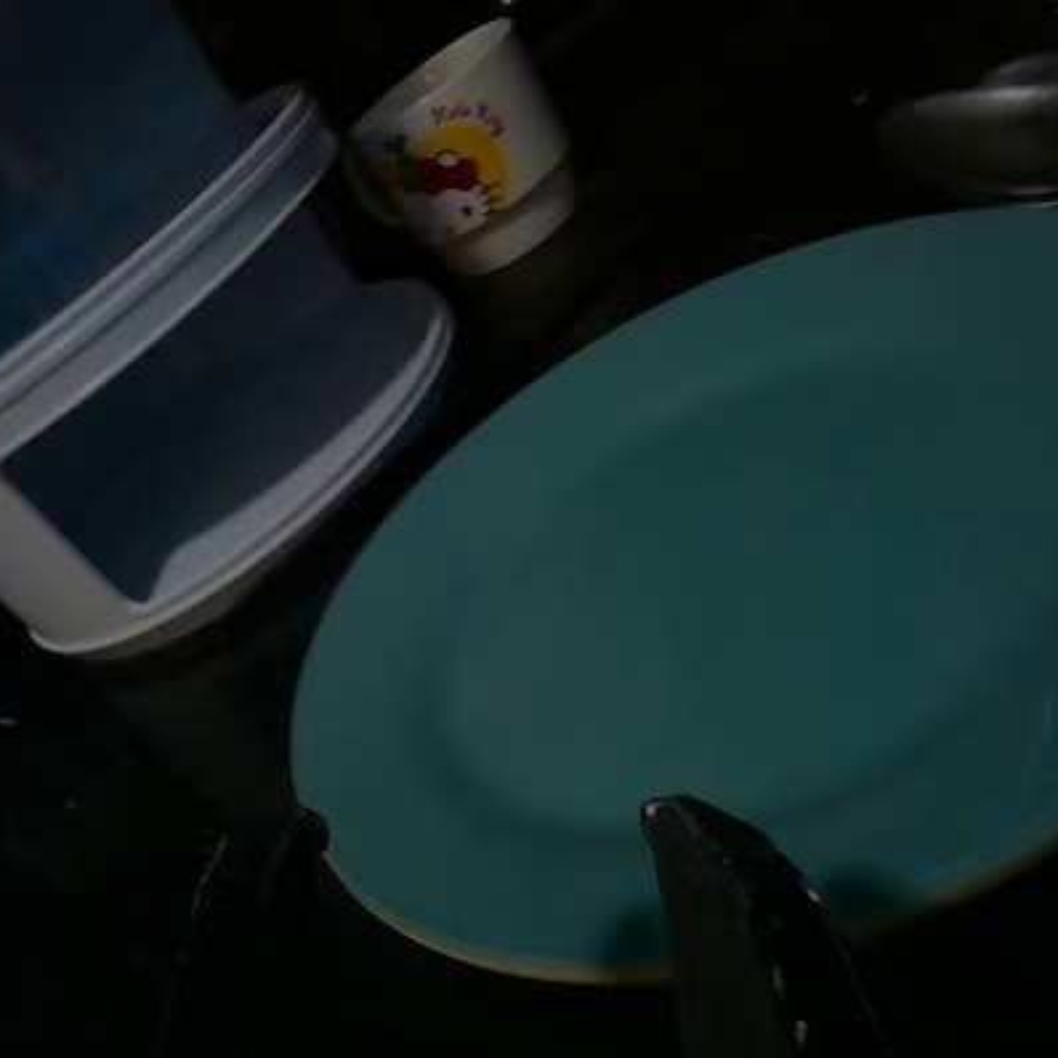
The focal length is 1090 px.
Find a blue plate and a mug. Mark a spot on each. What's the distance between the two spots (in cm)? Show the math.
Blue plate: at (862, 556), depth ≈ 22.7 cm
Mug: at (461, 158), depth ≈ 46.7 cm
Difference in the image plane ≈ 20.3 cm
Depth difference = 46.7 − 22.7 = 24.0 cm
Distance = √(difference in the image plane² + depth difference²) = √(20.3² + 24.0²) = 31.4 cm
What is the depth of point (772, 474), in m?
0.267
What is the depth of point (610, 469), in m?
0.313
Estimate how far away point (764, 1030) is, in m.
0.078
